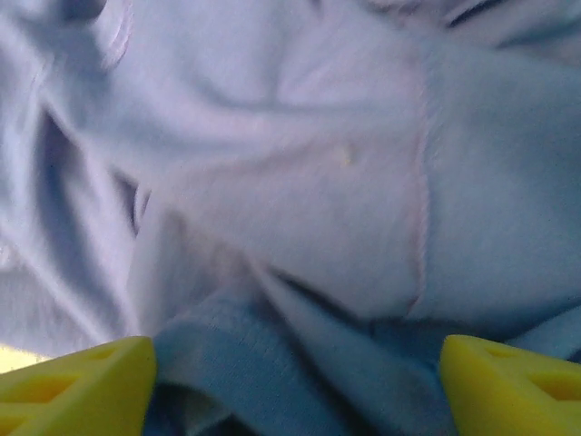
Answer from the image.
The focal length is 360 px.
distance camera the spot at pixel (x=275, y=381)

approx. 9.2 centimeters

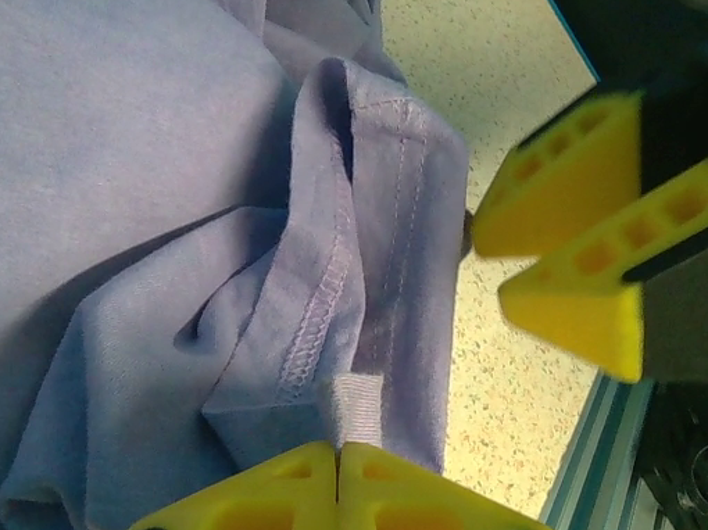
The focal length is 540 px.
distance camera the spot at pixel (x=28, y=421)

approx. 11.4 centimeters

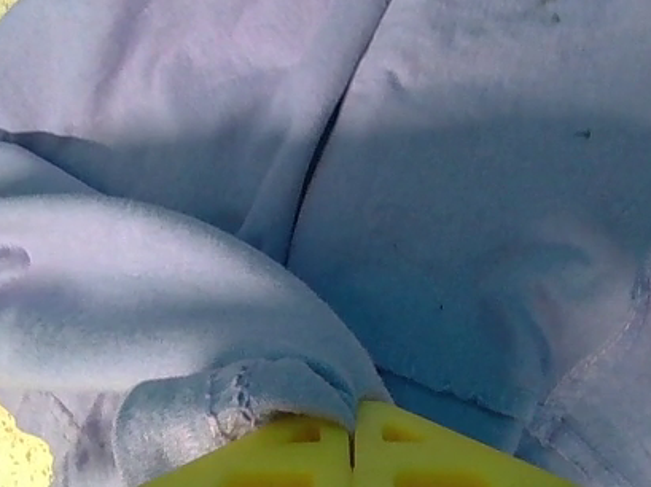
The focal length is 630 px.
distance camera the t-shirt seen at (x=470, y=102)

approx. 19.6 centimeters

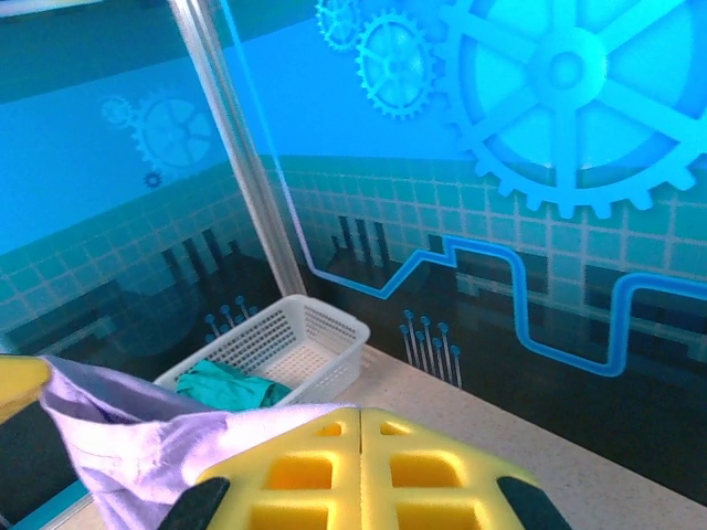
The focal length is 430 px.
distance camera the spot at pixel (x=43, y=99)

approx. 63.5 centimeters

